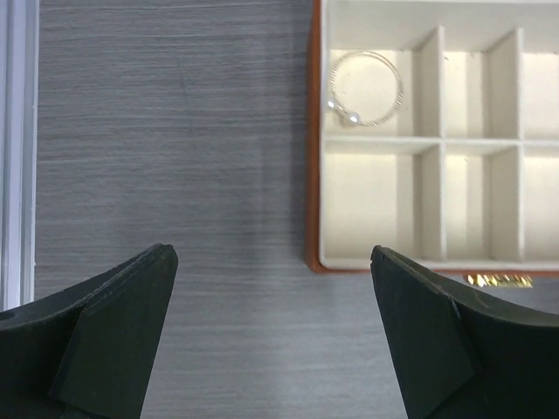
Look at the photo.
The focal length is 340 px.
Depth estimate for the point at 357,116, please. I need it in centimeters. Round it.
The point at 357,116 has a depth from the camera of 25 centimeters.
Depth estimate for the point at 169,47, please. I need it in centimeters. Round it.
The point at 169,47 has a depth from the camera of 27 centimeters.
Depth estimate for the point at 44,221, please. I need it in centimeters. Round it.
The point at 44,221 has a depth from the camera of 26 centimeters.
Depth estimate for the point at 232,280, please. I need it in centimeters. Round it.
The point at 232,280 has a depth from the camera of 26 centimeters.
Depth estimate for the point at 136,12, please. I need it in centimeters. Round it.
The point at 136,12 has a depth from the camera of 27 centimeters.
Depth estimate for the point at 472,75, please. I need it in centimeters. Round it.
The point at 472,75 has a depth from the camera of 26 centimeters.
